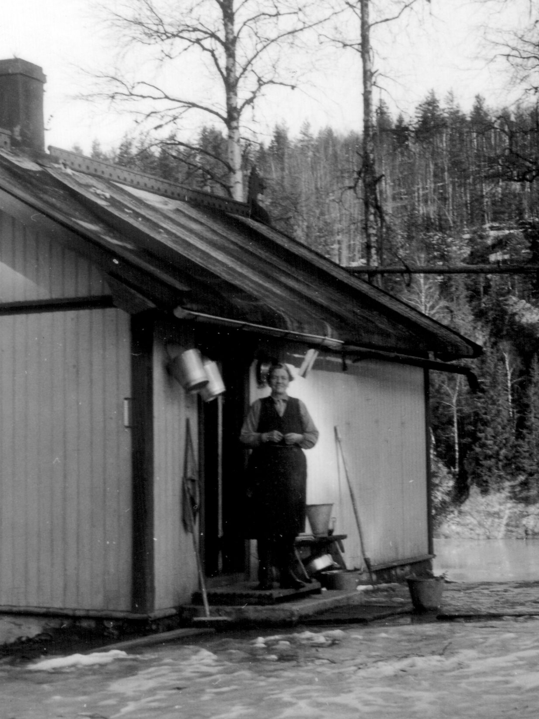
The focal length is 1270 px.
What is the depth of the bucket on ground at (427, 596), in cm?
921.1
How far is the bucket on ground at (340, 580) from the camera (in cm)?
1007.0
